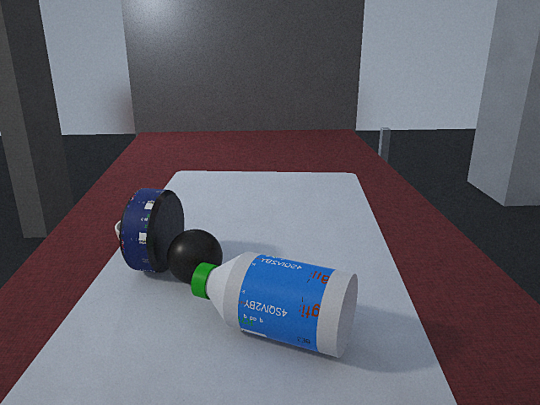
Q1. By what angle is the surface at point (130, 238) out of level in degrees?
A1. About 77 degrees

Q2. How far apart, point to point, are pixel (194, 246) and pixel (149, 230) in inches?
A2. About 1.8 in

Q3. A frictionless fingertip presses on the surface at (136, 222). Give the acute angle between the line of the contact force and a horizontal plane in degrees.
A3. About 35 degrees

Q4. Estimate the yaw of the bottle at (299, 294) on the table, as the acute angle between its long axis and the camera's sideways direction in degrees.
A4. About 23 degrees

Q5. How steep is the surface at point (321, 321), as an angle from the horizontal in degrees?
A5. About 70 degrees

